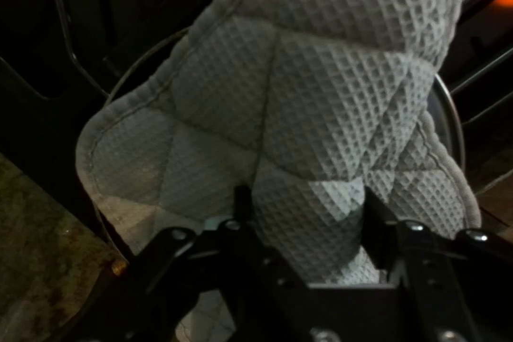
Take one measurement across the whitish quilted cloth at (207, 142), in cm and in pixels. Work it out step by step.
Physical size ≈ 17.1 cm
Edges: (79, 142), (438, 142)
Size in the image = 438 - 79 = 359 px
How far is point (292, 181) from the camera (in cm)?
14.3
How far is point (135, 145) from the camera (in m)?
0.169
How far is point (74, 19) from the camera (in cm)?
23.5
